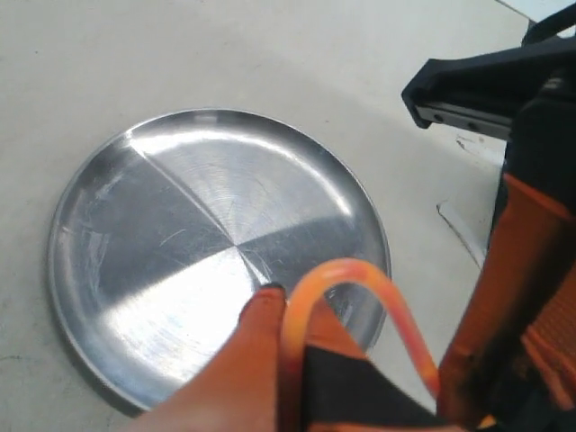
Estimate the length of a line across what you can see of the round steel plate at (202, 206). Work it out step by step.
Actual span ~ 24.9 cm
Edge pixels: (57, 315), (333, 156)
Apparent span = sqrt((333 - 57)**2 + (315 - 156)**2) = 319 px
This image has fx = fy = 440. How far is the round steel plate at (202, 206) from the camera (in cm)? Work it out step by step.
Depth = focal length * actual span / apparent span = 440 * 24.9 / 319 = 34.3 cm
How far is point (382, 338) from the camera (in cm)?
34.9
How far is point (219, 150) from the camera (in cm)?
38.7
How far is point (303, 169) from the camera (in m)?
0.40
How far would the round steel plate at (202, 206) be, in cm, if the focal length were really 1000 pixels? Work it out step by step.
Depth = focal length * actual span / apparent span = 1000 * 24.9 / 319 = 78.1 cm
